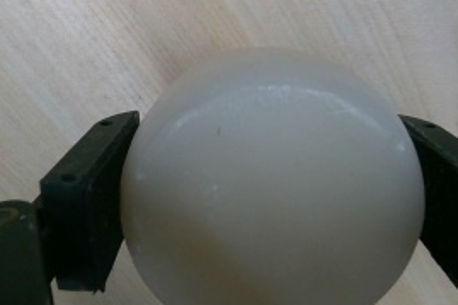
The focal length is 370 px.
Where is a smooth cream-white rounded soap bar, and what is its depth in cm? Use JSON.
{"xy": [273, 193], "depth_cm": 7.2}
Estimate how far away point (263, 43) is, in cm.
14.0
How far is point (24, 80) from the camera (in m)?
0.139
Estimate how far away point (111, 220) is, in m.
0.076
